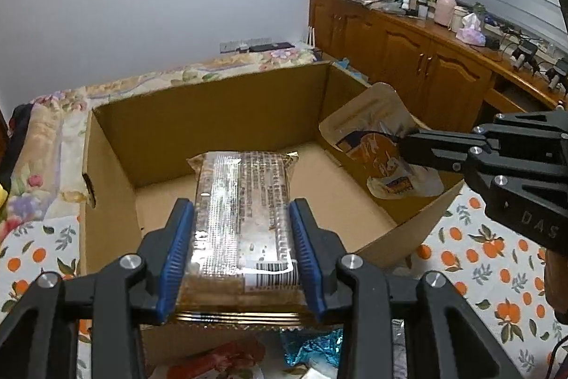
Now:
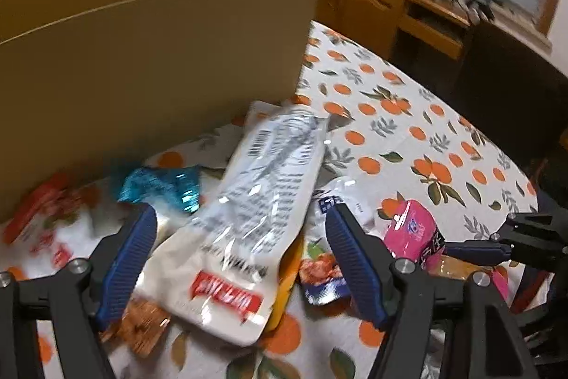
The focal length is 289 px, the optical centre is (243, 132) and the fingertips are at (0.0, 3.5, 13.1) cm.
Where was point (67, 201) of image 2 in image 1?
[241, 360]
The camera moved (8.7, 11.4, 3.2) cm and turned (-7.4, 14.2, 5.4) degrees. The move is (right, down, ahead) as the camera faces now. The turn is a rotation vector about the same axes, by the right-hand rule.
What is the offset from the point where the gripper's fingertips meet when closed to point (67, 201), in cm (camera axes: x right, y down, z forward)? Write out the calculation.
Match in image 1: (241, 360)
Lens distortion: too large to triangulate
Estimated depth: about 16.8 cm
Right of the camera: about -12.1 cm
Down from the camera: about 4.8 cm
From the fingertips = (right, down, depth) - fingertips = (-12.1, 4.8, 16.8) - (0.0, 3.5, 13.1) = (-12.1, 1.3, 3.7) cm
Between the fingers? no
